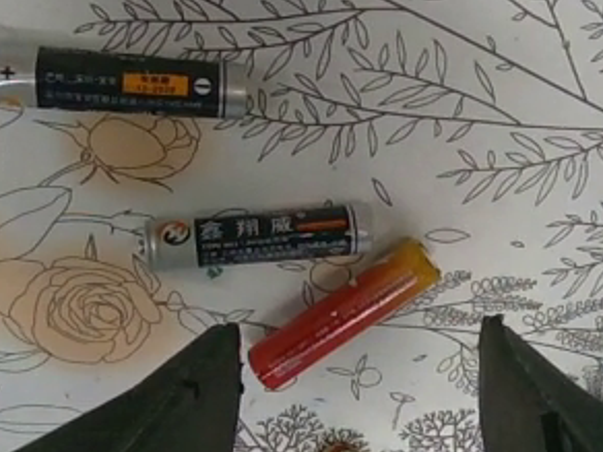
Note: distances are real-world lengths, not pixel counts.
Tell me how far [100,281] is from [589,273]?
104mm

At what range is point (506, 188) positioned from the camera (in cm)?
16.2

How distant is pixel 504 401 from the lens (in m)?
0.118

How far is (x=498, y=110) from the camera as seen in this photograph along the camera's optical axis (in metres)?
0.152

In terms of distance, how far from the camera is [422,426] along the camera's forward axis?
0.636ft

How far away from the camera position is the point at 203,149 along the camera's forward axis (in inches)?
5.88

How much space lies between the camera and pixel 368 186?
6.20 inches

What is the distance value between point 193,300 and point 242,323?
0.012 m

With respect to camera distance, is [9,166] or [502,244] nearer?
[9,166]

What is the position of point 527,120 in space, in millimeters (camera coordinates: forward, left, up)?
(154, -44, 20)

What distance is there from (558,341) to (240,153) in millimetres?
89

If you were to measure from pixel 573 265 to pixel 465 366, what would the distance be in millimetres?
34

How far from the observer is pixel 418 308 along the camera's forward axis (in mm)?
175

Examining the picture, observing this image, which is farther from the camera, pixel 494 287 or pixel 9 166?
pixel 494 287

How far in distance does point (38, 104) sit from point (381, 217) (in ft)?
0.220

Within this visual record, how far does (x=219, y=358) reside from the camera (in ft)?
0.410

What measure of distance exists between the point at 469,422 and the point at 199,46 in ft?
0.369

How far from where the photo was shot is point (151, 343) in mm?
171

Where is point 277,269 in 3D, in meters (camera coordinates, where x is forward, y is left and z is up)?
(0.165, 0.005, -0.009)

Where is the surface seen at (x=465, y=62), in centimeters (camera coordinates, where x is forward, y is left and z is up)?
(14.7, -3.0, 3.0)
